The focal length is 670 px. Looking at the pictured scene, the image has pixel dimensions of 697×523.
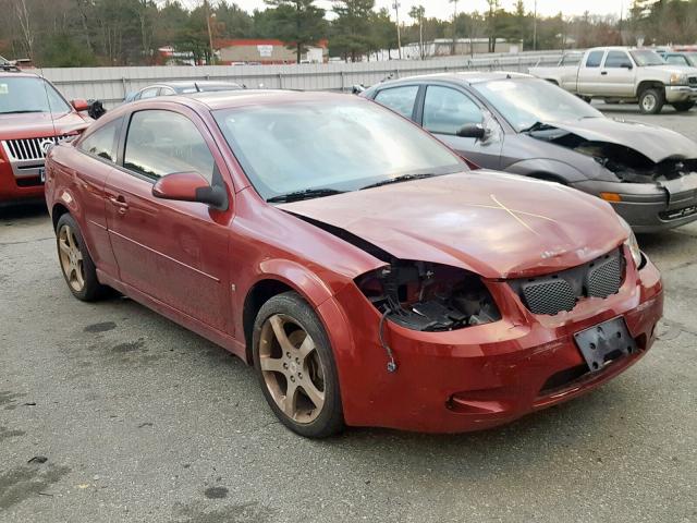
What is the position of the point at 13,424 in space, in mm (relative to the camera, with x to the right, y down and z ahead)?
(-1717, 835, 3428)

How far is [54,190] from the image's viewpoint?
533 centimetres

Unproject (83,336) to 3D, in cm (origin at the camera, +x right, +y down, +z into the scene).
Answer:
(-183, 51, 461)

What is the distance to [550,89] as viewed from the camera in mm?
7051

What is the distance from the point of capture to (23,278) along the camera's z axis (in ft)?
19.8

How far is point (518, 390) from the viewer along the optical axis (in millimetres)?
2598

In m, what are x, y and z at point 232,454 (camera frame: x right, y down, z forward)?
(-0.53, 0.88, 3.04)

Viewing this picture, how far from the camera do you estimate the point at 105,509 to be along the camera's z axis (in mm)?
2688

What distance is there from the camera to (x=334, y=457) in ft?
9.78

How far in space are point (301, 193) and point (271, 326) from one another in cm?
70

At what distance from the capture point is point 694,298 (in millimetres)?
4719

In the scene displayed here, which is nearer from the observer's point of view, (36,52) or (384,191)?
(384,191)

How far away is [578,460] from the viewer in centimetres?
284

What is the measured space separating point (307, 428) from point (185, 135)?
187 centimetres

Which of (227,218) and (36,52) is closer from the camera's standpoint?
(227,218)

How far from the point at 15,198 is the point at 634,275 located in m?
7.67

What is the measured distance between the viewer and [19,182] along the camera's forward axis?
324 inches

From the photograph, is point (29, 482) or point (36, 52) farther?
point (36, 52)

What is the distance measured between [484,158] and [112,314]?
3.60 m

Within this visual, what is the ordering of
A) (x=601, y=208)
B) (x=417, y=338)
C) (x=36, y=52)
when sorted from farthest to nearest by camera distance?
(x=36, y=52) > (x=601, y=208) > (x=417, y=338)

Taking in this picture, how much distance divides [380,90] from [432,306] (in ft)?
17.3

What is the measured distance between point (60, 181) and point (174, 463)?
307 cm

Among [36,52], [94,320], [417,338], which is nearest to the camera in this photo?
[417,338]
